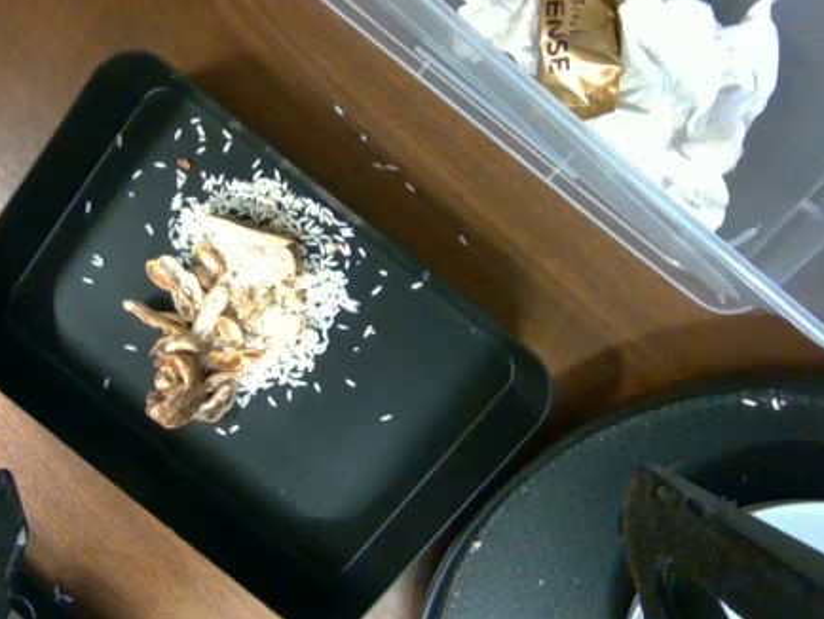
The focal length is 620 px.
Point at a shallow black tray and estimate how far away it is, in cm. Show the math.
Location: (312, 498)
Edge pixels: (23, 183), (450, 518)
Apparent size = √((450 - 23)² + (518 - 183)²) = 543 px
Physical size ≈ 28.2 cm
Depth = focal length × physical size / apparent size = 620 × 28.2 / 543 = 32.2 cm
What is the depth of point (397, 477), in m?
0.34
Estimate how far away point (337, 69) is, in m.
0.32
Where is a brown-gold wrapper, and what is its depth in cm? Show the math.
Location: (581, 42)
Edge pixels: (542, 29), (618, 29)
Apparent size = 618 - 542 = 76 px
Physical size ≈ 3.5 cm
Depth = focal length × physical size / apparent size = 620 × 3.5 / 76 = 28.6 cm
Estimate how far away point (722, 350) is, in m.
0.32
